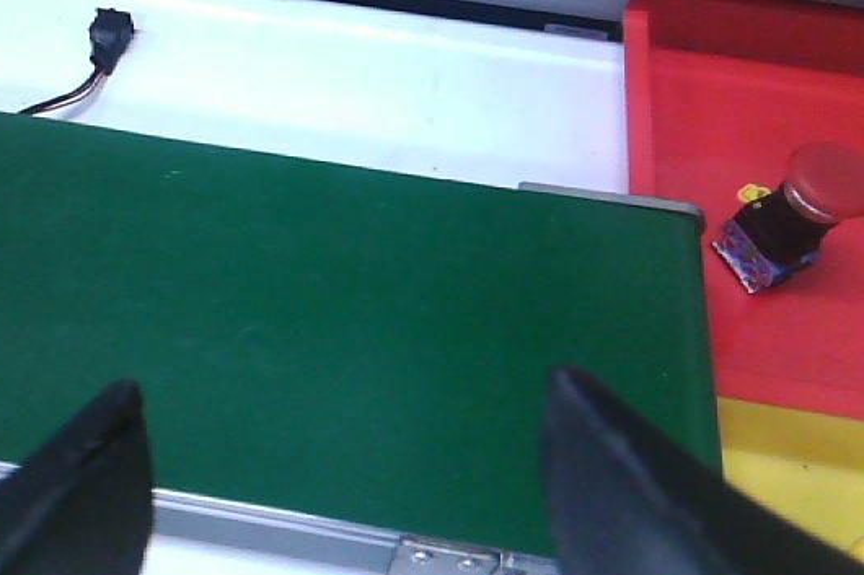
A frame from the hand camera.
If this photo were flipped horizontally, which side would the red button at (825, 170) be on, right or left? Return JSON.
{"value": "left"}
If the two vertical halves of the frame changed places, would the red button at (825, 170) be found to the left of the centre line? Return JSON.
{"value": "yes"}
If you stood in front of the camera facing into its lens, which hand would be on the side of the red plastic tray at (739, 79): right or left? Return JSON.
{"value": "left"}
